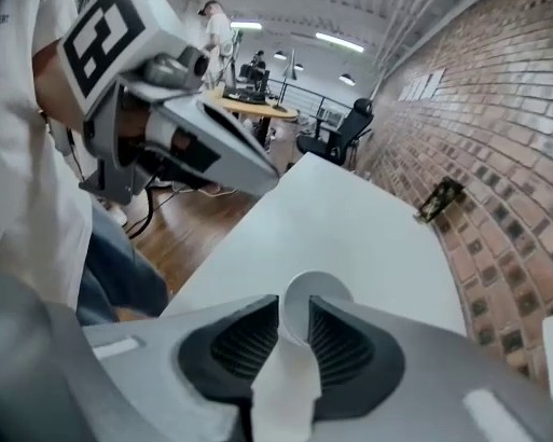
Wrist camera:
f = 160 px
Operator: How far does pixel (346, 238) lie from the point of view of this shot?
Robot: 34.3 cm, roughly.
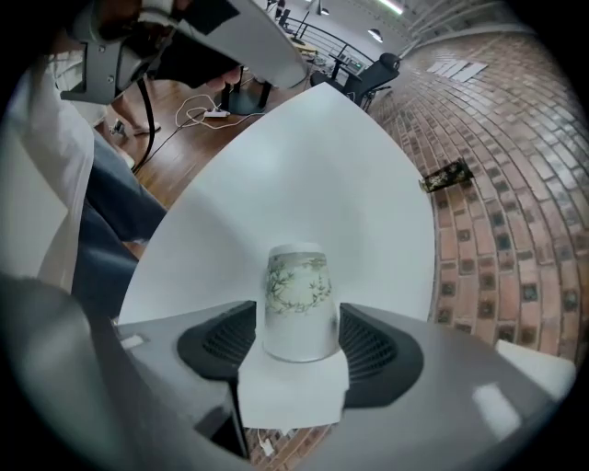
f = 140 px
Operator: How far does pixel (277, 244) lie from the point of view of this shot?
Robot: 16.5 cm, roughly.
